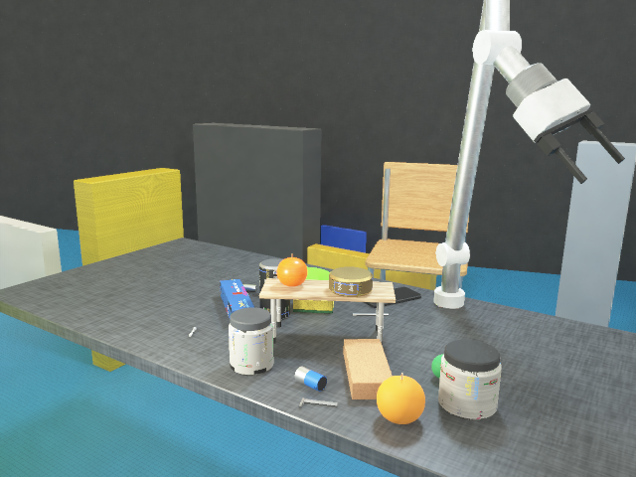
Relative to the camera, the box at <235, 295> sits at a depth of 1.20 metres.
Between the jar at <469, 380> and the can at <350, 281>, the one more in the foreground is the jar.
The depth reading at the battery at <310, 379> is 0.89 metres.
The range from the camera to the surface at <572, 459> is 0.74 metres.
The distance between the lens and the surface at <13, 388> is 2.21 metres.
